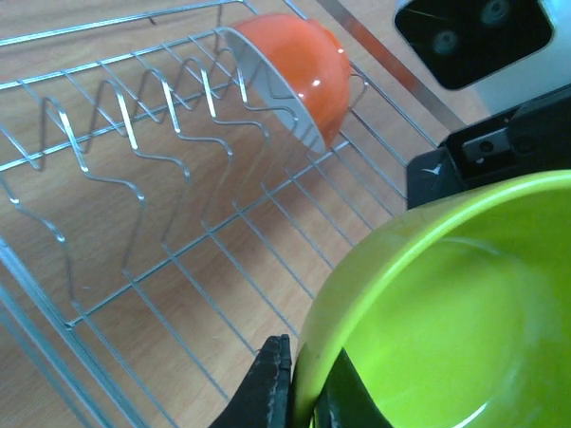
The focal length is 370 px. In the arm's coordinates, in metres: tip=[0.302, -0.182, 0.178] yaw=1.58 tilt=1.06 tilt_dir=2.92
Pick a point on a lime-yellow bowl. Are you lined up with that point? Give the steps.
Lime-yellow bowl: pixel (467, 310)
Spot straight below the gripper: (303, 356)
Offset right in the image ≈ 0.063 m
Offset up in the image ≈ 0.021 m
Image right, in the arm's axes = (cos(yaw), sin(yaw)) = (cos(1.58), sin(1.58)) = (-0.009, 1.000)
Image up, in the arm's axes = (-sin(yaw), cos(yaw)) = (-1.000, -0.009)
Move = offset right * image right + offset up * image up = 0.063 * (-0.009, 1.000) + 0.021 * (-1.000, -0.009) = (-0.022, 0.063) m
New position = tip + move = (0.302, -0.182) + (-0.022, 0.063) = (0.280, -0.119) m
Length of the move = sqrt((-0.022)^2 + 0.063^2) = 0.067 m
Lined up (within 0.02 m)? 0.067 >= 0.02, so no
